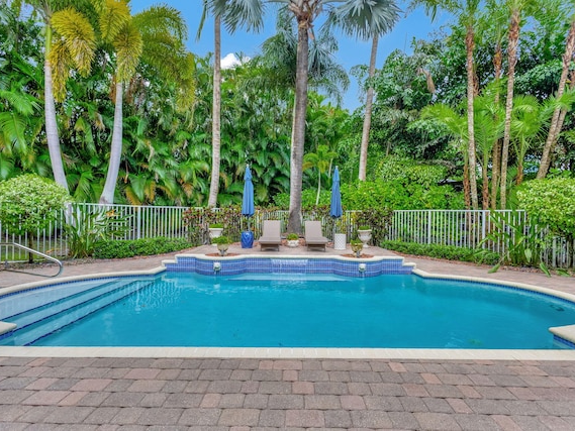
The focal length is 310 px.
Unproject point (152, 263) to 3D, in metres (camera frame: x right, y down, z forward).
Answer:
(-3.78, 1.36, 8.80)

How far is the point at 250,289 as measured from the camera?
6.94 m

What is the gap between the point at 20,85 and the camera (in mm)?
11630

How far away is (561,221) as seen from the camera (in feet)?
23.2

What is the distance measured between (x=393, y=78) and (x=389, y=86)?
69 centimetres

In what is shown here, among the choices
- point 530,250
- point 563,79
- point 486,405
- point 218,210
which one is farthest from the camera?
point 218,210

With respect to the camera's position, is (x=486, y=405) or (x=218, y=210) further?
(x=218, y=210)

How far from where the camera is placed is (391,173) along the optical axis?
14.0 metres

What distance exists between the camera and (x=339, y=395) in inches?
91.3

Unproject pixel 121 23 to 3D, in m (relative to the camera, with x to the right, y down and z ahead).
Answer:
(-5.14, -5.97, 9.78)

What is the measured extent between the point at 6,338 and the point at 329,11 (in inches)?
577

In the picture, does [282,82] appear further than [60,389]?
Yes

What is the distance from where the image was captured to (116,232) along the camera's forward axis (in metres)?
9.89

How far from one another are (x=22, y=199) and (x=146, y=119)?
28.2 feet

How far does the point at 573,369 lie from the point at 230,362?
3038 mm

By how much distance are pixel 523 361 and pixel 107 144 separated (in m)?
16.2

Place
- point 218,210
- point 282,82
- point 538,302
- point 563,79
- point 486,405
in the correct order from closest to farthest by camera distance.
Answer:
point 486,405 < point 538,302 < point 563,79 < point 218,210 < point 282,82

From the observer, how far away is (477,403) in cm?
221

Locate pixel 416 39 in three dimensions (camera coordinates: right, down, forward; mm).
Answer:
(6090, -8267, 14494)

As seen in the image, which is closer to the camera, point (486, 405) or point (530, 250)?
point (486, 405)

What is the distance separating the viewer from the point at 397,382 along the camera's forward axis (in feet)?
8.23

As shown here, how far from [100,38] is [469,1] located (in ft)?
40.2

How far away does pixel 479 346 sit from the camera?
3.82m
